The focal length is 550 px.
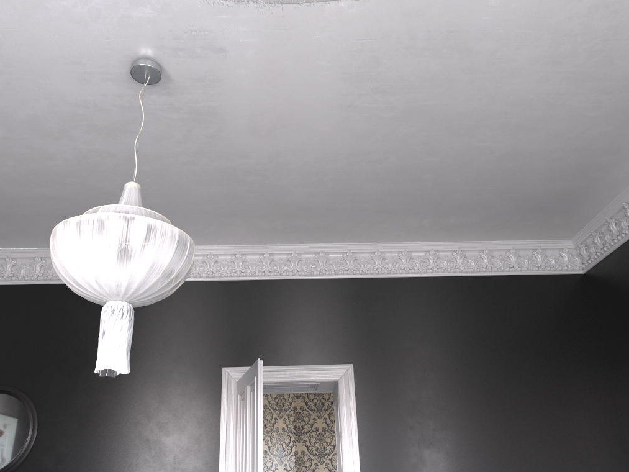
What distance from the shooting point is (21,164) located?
4692 millimetres

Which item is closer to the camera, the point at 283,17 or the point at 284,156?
the point at 283,17

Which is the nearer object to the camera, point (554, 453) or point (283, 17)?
point (283, 17)

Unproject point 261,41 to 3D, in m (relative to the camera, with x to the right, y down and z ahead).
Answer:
(-0.34, -1.24, 3.55)

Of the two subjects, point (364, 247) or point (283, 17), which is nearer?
point (283, 17)

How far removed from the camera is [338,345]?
5.98m

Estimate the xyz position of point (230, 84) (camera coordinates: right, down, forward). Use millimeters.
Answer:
(-595, -1069, 3899)

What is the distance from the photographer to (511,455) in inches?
219

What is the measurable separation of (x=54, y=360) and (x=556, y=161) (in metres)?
5.37

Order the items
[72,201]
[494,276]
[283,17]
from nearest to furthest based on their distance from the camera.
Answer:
[283,17] < [72,201] < [494,276]

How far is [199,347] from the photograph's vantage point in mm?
5905

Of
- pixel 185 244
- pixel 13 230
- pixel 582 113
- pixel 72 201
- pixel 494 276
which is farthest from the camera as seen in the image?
pixel 494 276

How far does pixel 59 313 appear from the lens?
6.01 metres

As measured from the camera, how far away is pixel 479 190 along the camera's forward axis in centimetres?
539

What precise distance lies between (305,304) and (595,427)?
10.8 ft

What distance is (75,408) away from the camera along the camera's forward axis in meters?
5.58

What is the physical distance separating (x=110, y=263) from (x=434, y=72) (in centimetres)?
251

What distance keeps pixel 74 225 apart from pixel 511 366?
15.9 feet

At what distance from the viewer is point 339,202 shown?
18.1 feet

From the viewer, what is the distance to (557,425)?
5708 millimetres

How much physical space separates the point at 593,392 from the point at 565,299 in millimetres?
1053

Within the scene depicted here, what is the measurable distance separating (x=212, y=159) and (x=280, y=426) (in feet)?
35.3

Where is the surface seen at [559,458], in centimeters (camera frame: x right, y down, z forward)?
(249, 226, 557)
